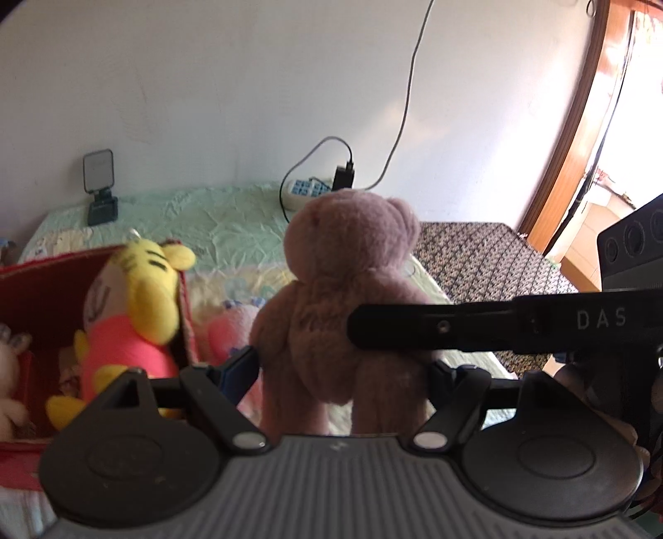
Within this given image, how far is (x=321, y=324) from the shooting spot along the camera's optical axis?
0.12 metres

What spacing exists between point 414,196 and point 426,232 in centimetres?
11.9

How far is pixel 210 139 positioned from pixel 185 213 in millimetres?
172

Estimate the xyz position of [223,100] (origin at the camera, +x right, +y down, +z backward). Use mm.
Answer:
(-243, -360, -527)

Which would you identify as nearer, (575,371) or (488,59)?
(575,371)

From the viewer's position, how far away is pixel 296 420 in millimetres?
122

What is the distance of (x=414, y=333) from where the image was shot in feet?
0.37

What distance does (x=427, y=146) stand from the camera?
0.80m

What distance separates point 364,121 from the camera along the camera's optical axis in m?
0.69

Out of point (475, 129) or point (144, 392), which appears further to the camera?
point (475, 129)

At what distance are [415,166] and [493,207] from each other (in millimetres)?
468

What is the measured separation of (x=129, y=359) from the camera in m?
0.17

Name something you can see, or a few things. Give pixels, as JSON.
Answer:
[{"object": "red box", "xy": [37, 286]}]

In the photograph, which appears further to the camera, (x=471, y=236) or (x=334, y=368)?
(x=471, y=236)

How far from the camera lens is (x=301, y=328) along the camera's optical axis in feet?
0.41

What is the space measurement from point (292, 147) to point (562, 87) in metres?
1.09

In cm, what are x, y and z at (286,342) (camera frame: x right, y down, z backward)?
(-2.3, 2.8, -12.8)

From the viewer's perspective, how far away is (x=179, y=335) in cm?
20.1
